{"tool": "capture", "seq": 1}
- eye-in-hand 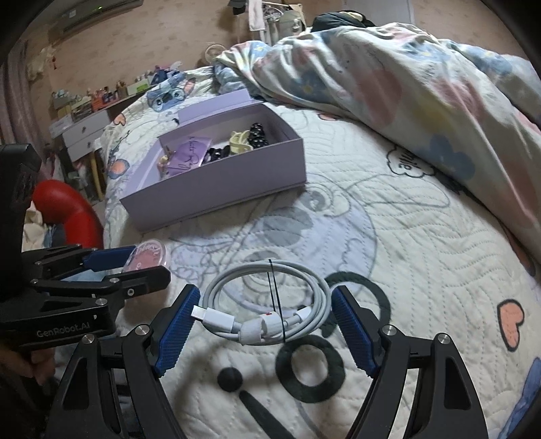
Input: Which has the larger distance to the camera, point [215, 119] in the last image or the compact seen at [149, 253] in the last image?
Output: point [215, 119] in the last image
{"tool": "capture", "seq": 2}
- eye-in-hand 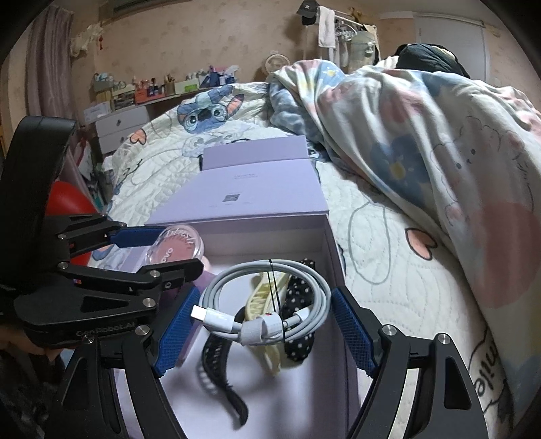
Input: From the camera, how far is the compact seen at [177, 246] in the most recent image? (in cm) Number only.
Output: 16.6
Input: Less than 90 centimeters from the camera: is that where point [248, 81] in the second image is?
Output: No.
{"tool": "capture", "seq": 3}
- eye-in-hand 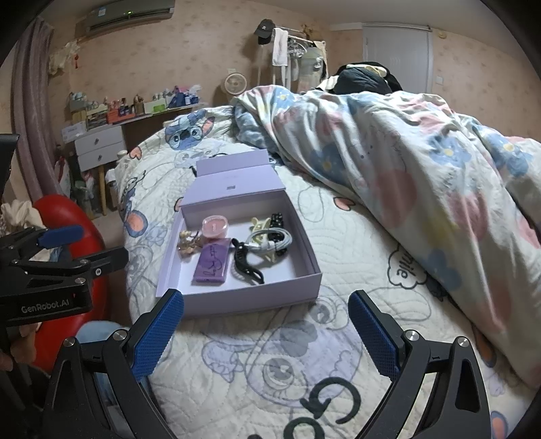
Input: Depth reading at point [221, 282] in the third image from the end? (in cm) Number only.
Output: 12.0
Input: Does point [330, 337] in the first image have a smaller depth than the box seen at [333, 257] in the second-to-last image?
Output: Yes.
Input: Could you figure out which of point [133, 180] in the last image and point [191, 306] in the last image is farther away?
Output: point [133, 180] in the last image
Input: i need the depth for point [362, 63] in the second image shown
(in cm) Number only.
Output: 111.1
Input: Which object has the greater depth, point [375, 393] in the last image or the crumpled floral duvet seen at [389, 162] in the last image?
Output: crumpled floral duvet seen at [389, 162] in the last image
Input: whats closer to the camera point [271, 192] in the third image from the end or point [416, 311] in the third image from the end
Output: point [416, 311] in the third image from the end
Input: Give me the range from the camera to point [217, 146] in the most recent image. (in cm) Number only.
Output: 77.5
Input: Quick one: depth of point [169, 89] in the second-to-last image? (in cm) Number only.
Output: 122.0
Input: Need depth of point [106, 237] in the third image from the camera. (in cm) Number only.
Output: 113.3
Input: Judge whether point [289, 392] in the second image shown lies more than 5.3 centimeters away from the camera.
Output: Yes.
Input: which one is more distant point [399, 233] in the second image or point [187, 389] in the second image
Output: point [399, 233] in the second image
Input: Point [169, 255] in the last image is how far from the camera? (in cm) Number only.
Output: 31.4
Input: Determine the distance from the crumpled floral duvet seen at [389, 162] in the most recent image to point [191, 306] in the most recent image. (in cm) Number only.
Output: 43.8
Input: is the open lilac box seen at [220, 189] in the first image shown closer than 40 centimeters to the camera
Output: Yes.
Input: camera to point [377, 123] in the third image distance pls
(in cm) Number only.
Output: 37.7
